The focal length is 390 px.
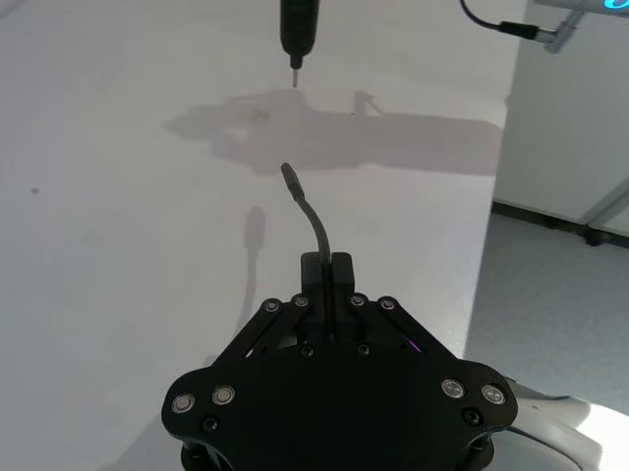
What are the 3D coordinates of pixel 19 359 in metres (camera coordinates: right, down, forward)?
(-0.208, 0.087, 0.270)

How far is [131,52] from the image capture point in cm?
42.7

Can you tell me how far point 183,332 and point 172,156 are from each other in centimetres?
16.6

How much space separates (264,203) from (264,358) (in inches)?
9.11

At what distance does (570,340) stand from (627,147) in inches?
24.47

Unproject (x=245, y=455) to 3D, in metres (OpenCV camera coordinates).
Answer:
(-0.016, 0.051, 0.090)

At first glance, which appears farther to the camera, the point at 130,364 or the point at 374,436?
the point at 130,364

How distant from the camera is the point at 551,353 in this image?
1.238 metres

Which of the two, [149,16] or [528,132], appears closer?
[149,16]

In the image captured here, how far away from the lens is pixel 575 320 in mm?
1296

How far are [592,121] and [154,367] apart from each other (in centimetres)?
123.9

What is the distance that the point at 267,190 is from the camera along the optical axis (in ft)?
1.119

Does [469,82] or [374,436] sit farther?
[469,82]

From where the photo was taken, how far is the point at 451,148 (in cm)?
37.7

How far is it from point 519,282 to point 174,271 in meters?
1.351

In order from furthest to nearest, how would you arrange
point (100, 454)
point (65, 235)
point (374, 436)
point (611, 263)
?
point (611, 263) > point (65, 235) > point (100, 454) > point (374, 436)

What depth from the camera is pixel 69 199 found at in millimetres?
330

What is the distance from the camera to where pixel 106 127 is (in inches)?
14.62

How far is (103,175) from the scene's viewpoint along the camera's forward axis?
1.129ft

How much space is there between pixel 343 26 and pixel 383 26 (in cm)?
5.0

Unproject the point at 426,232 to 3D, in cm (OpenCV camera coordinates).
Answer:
(9.5, -0.4, 32.8)

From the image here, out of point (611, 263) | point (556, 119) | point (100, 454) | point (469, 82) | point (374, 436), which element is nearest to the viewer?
point (374, 436)

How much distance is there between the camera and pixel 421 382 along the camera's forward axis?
106 mm
